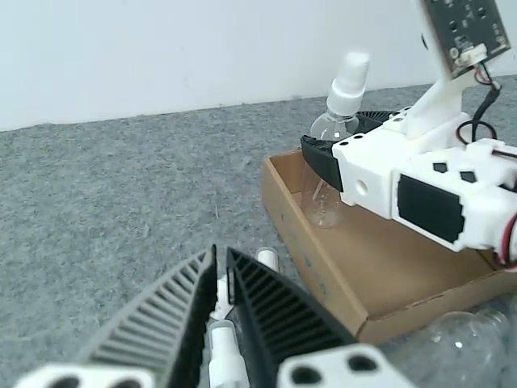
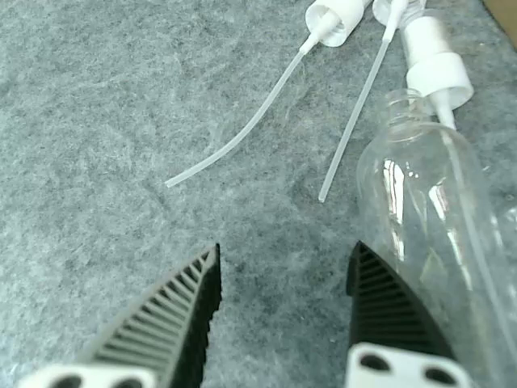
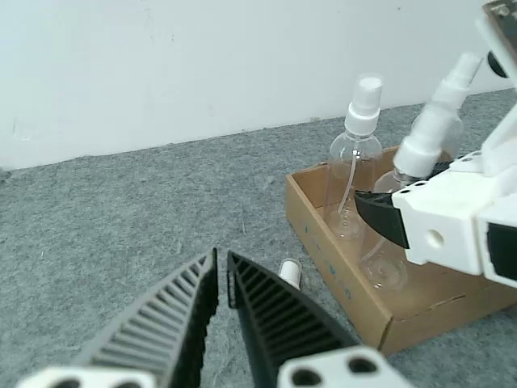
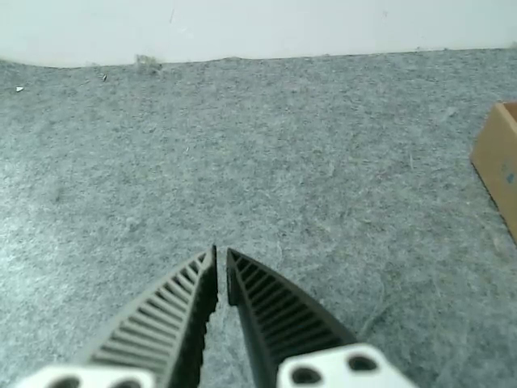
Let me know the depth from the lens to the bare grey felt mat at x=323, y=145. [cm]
29.8 cm.

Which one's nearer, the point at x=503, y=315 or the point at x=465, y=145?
The point at x=503, y=315.

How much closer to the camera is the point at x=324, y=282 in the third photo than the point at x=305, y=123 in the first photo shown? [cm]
13.5 cm.

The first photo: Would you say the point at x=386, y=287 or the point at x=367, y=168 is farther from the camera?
The point at x=386, y=287.

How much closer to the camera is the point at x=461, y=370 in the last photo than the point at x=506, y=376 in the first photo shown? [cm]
4.7 cm.

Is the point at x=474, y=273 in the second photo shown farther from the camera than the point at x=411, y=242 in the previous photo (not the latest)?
No.

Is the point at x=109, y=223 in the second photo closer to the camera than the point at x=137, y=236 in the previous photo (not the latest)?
Yes.

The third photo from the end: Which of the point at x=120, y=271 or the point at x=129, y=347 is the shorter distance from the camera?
The point at x=129, y=347.

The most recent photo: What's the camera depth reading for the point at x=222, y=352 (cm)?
19.8 cm.

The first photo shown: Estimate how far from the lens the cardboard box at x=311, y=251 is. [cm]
24.5 cm.

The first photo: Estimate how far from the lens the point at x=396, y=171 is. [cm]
16.7 cm.

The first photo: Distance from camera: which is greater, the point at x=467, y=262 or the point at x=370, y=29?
The point at x=370, y=29.

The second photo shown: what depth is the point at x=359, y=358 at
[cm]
7.4 cm.

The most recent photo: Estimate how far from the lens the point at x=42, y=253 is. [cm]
25.0 cm.

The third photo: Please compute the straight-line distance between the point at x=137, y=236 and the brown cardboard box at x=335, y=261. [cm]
18.1 cm.

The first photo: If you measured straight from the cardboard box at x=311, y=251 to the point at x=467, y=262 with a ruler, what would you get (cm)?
13.9 cm.

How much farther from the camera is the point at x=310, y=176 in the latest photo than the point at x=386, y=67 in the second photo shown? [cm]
10.6 cm.

